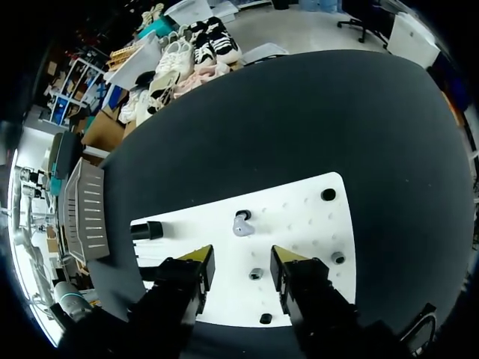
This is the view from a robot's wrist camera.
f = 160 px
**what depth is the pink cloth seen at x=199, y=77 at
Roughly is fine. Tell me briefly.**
About 41 cm.

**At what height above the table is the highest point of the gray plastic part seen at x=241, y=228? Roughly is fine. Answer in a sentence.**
It reaches 4 cm.

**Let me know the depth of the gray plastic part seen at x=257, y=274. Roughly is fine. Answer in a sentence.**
I'd estimate 13 cm.

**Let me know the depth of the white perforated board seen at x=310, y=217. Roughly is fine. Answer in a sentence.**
The depth is 13 cm.

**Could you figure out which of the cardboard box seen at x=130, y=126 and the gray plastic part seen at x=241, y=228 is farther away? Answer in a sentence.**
The farther one is the cardboard box.

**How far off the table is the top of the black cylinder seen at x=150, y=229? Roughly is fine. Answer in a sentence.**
It reaches 4 cm.

